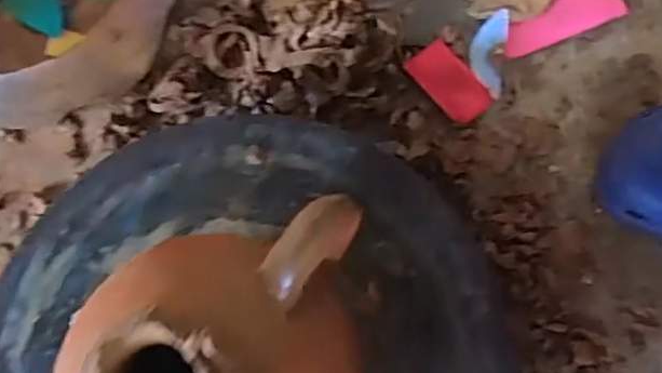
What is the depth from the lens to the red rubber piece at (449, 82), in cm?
57.8
